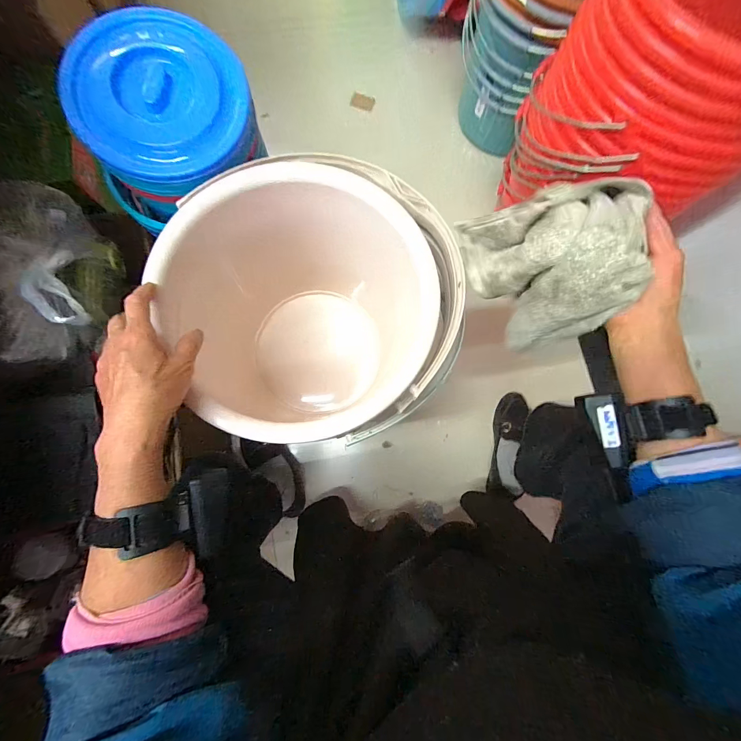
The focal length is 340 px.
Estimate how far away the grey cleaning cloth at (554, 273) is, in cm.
36.8
